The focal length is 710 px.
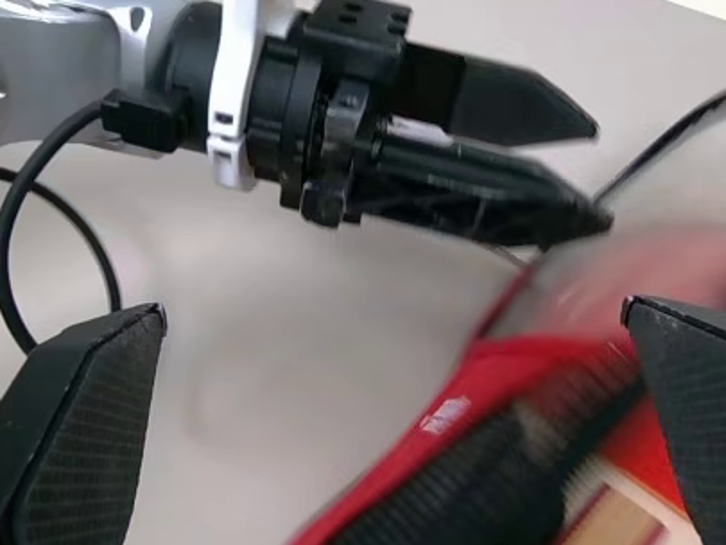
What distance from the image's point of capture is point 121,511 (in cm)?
8.2

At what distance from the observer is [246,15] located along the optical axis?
7.96 inches

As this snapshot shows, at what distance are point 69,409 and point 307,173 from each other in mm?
164

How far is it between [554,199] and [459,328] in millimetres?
100

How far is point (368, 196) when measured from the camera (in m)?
0.23

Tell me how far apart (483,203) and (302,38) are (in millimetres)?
76

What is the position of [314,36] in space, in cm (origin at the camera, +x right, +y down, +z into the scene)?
(-1.4, -7.1, 21.2)

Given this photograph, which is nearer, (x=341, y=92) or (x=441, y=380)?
(x=341, y=92)

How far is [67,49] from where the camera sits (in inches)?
8.49

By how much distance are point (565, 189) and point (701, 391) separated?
14.6 cm

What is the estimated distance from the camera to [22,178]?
0.753ft

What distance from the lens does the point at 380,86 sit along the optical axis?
219 mm

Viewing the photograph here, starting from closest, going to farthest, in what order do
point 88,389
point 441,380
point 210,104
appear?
point 88,389 < point 210,104 < point 441,380

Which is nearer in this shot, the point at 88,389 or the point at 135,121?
the point at 88,389

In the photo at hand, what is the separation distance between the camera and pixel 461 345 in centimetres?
30.5

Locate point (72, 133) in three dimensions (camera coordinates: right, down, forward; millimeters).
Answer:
(-95, -46, 225)

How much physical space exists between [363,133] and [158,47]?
7.3 centimetres

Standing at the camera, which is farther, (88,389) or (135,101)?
(135,101)

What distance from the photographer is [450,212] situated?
0.750 feet

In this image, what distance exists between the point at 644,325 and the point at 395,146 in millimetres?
129

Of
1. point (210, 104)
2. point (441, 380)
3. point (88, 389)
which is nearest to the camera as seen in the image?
point (88, 389)

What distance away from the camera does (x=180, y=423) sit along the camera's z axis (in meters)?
0.29

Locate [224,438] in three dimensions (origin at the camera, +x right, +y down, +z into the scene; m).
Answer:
(-0.055, 0.067, 0.281)
